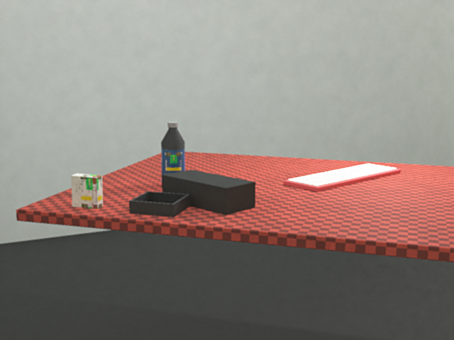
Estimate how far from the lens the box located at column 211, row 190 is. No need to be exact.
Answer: approx. 1.6 metres
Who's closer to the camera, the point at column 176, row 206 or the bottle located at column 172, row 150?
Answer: the point at column 176, row 206
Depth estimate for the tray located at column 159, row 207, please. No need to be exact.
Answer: approx. 1.5 metres
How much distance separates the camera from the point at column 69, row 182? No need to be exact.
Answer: approx. 4.0 metres
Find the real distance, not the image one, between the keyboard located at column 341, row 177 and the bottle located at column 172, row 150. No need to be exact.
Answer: approx. 0.5 metres
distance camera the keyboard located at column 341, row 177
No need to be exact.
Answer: approx. 1.9 metres
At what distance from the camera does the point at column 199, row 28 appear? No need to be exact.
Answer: approx. 4.2 metres
